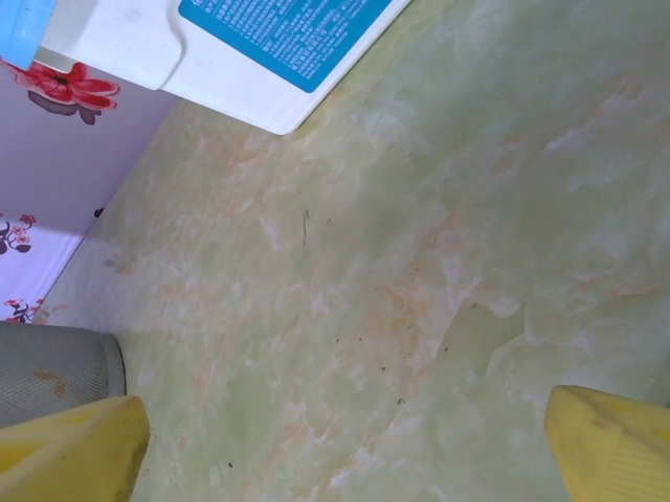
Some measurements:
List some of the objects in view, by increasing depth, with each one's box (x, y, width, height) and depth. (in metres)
- white plastic bottle: [36, 0, 374, 134], 0.253 m
- gray mesh cup: [0, 321, 126, 107], 0.405 m

